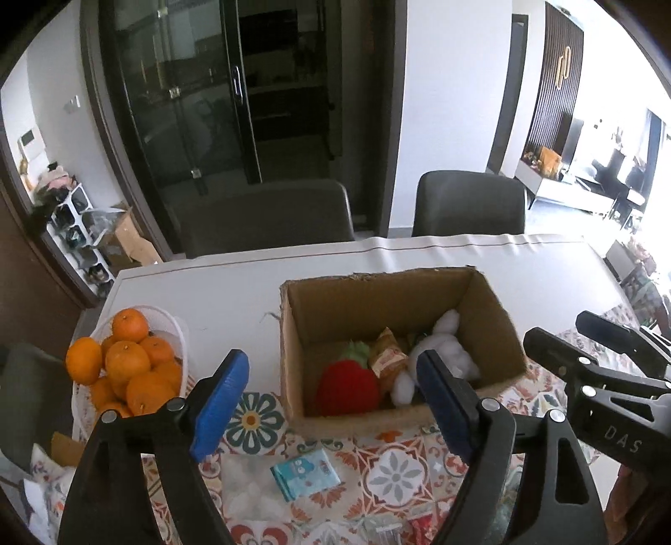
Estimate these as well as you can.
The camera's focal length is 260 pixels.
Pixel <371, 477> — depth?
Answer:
around 260mm
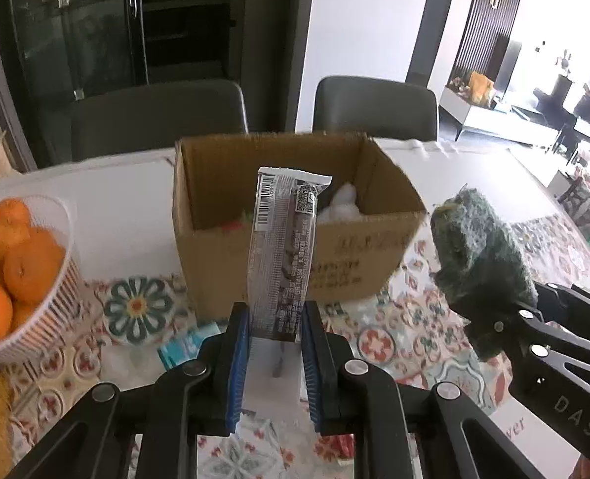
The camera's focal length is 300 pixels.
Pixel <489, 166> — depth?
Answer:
around 689mm
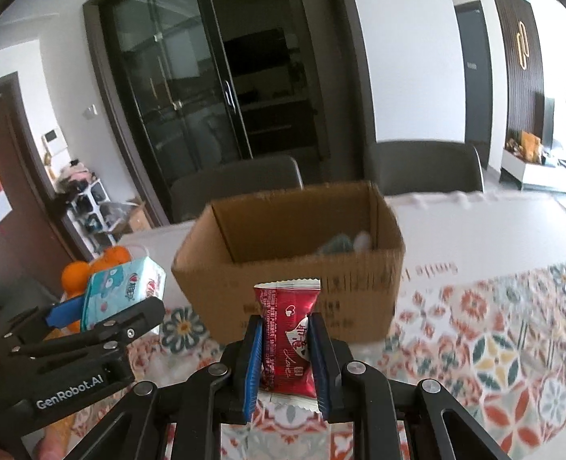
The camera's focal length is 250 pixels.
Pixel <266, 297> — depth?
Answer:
around 112mm
